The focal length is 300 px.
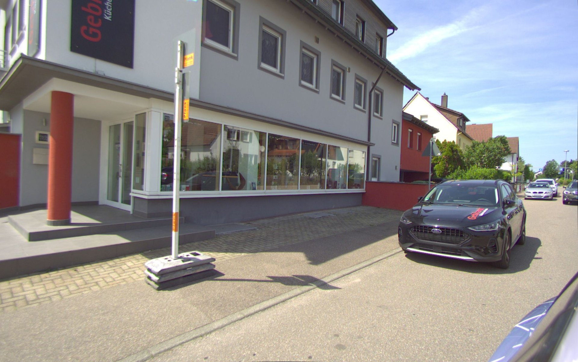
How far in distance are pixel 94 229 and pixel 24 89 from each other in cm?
331

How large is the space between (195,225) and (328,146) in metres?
6.36

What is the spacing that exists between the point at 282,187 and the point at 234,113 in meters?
4.48

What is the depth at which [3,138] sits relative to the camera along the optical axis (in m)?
7.04

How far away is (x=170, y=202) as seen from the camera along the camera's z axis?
684 cm

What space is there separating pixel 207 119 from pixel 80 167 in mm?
3826

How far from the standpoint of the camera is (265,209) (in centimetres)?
914

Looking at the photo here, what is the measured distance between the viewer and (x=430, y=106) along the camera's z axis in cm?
3322

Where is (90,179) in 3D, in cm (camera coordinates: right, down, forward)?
(-534, 4, 821)

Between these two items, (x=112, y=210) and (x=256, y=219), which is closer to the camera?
(x=112, y=210)

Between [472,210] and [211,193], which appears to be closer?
[472,210]

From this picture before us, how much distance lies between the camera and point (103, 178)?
837 cm

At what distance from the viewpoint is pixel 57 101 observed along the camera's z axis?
524 cm

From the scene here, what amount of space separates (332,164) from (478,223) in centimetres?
744

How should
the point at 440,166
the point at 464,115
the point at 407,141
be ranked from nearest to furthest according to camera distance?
the point at 407,141, the point at 440,166, the point at 464,115

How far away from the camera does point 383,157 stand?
15543 millimetres

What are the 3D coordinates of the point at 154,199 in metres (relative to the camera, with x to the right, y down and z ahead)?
(-2.85, 0.46, 6.55)

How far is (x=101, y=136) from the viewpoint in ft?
27.3

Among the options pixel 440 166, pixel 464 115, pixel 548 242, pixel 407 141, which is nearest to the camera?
pixel 548 242

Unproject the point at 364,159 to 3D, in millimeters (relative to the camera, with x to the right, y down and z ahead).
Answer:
(3662, -814, 13771)

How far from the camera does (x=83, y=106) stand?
258 inches

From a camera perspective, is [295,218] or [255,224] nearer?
[255,224]

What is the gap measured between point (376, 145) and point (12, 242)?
13.7 meters
